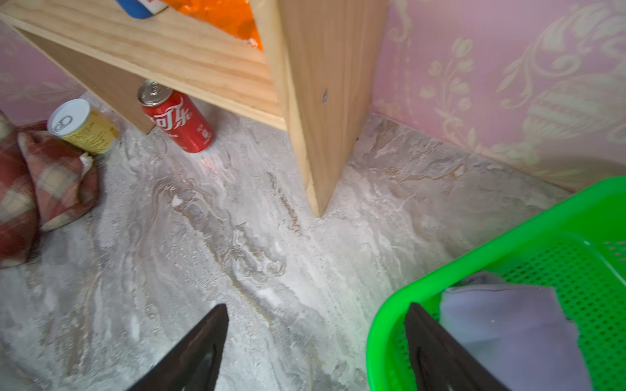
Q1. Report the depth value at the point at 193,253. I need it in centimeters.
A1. 34.7 cm

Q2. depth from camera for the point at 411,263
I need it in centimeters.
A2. 31.7 cm

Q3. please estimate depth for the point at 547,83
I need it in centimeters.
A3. 25.9 cm

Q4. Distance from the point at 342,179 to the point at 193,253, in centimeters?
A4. 26.5 cm

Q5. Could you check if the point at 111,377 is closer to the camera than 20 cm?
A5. Nope

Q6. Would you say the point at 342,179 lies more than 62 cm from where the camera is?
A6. Nope

